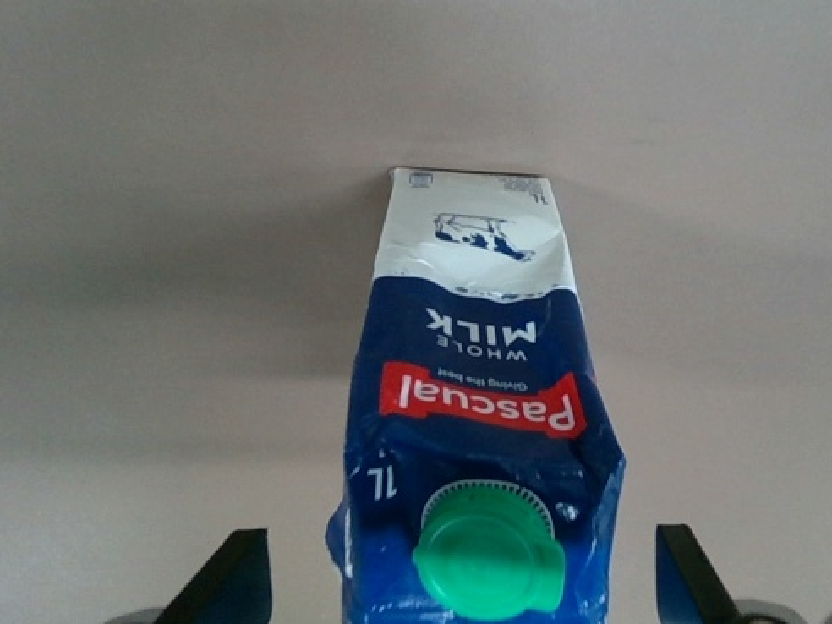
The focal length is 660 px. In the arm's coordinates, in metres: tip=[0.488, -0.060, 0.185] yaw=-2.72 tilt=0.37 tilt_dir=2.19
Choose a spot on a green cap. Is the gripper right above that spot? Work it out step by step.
Green cap: pixel (486, 553)
Spot straight below the gripper: (463, 536)
Offset right in the picture: about 0.005 m
Offset up in the picture: about 0.014 m (measured parallel to the ground, though from here the point appears below the landing spot)
Picture right, in the arm's axes = (cos(yaw), sin(yaw)) = (cos(-2.72), sin(-2.72)) = (-0.912, -0.409)
Picture up, in the arm's axes = (-sin(yaw), cos(yaw)) = (0.409, -0.912)
Move = offset right * picture right + offset up * picture up = 0.005 * (-0.912, -0.409) + 0.014 * (0.409, -0.912) = (0.001, -0.015) m
Goal = tip + move = (0.488, -0.060) + (0.001, -0.015) = (0.489, -0.075) m
Length of the move = sqrt(0.001^2 + (-0.015)^2) = 0.015 m
Lined up (within 0.02 m)? 0.015 < 0.02, so yes
